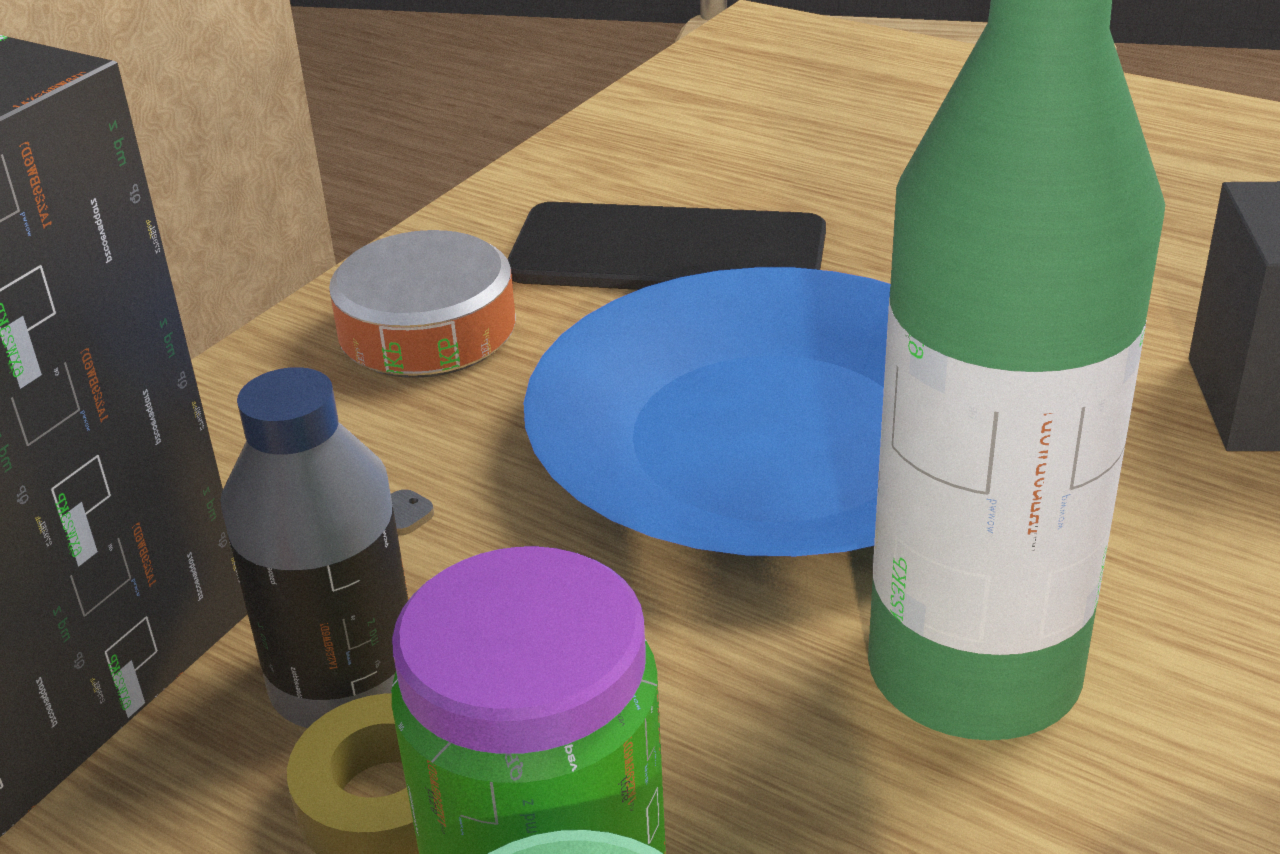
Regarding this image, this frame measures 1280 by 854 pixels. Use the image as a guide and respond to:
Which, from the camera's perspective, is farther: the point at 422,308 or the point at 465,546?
the point at 422,308

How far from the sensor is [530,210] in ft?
2.763

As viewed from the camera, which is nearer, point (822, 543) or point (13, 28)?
point (822, 543)

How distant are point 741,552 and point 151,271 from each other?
0.229 m

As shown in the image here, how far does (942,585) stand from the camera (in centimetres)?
50.2

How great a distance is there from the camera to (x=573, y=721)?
371mm

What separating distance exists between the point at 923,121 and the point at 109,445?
0.567m

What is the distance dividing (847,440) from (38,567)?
0.328 m

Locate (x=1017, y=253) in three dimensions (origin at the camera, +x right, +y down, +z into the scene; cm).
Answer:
(10.2, -4.7, 42.7)

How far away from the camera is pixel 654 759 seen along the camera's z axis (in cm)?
40.4

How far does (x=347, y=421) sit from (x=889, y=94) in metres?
0.431

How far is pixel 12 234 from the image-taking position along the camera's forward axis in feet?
1.496

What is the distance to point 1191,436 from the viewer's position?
668 millimetres

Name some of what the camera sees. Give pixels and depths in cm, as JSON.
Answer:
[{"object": "plate", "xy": [723, 410], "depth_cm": 69.0}, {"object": "phone", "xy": [657, 243], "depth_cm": 80.5}]

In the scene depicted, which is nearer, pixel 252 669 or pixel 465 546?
pixel 252 669

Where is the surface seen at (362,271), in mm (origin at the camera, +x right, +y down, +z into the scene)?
(-130, -73, 740)

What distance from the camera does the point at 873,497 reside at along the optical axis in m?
0.637

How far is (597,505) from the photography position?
1.991ft
